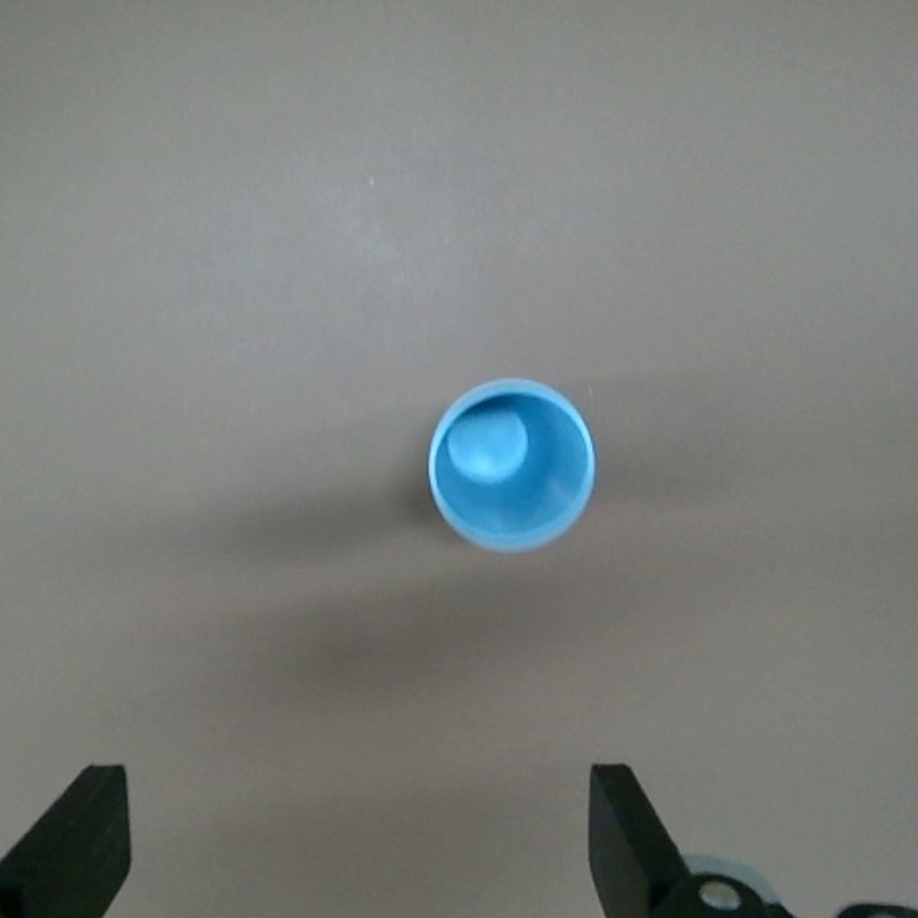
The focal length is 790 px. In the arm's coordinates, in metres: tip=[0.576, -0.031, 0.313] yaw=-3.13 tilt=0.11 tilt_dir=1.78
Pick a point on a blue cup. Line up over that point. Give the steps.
Blue cup: pixel (510, 466)
Where the gripper would land: (382, 484)
Error right in the image ≈ 0.079 m
Error up in the image ≈ 0.010 m
Image right, in the arm's axes = (cos(yaw), sin(yaw)) = (cos(-3.13), sin(-3.13)) = (-1.000, -0.012)
Image up, in the arm's axes = (-sin(yaw), cos(yaw)) = (0.012, -1.000)
Move = error right × image right + error up × image up = 0.079 × (-1.000, -0.012) + 0.010 × (0.012, -1.000) = (-0.079, -0.011) m
Target = tip + move = (0.576, -0.031) + (-0.079, -0.011) = (0.497, -0.042) m
Length of the move = √((-0.079)² + (-0.011)²) = 0.080 m
Lined up before the move (within 0.02 m)? 0.080 ≥ 0.02, so no
